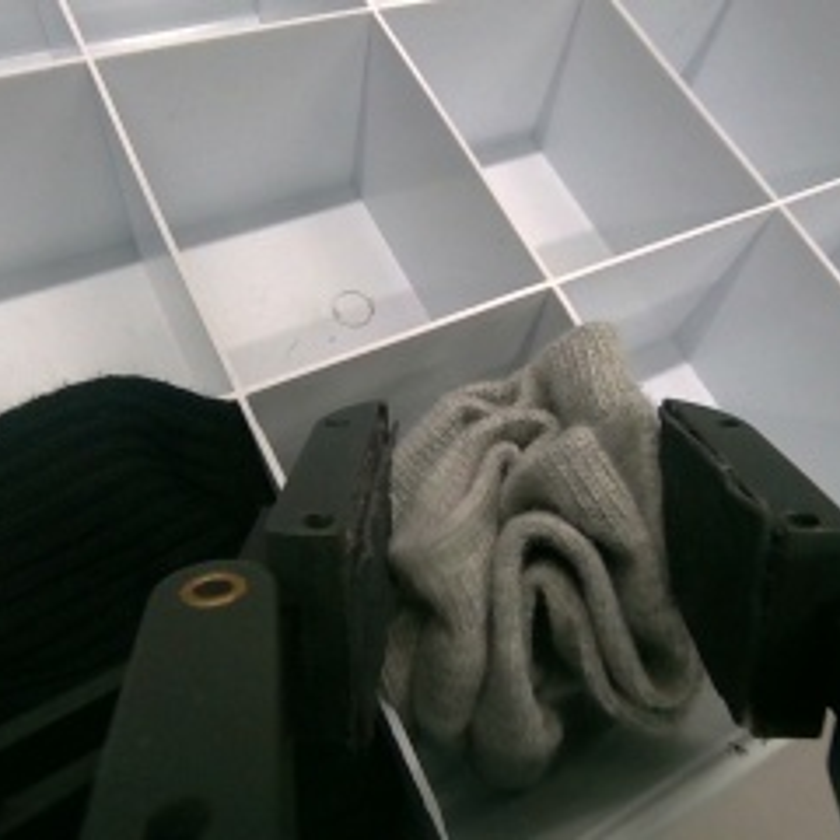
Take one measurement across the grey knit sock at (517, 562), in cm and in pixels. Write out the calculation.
True span ≈ 3.1 cm
Opposite edges: (402, 584), (660, 536)
Span in pixels = sqrt((660 - 402)^2 + (584 - 536)^2) = 262 px
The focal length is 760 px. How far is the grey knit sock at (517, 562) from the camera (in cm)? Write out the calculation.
Distance from the camera = focal length * true span / span in pixels = 760 * 3.1 / 262 = 9.0 cm
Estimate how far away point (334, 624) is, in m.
0.070
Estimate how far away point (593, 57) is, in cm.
19.9
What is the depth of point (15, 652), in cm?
9.5
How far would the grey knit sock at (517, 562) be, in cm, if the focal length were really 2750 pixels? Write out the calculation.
Distance from the camera = focal length * true span / span in pixels = 2750 * 3.1 / 262 = 32.5 cm
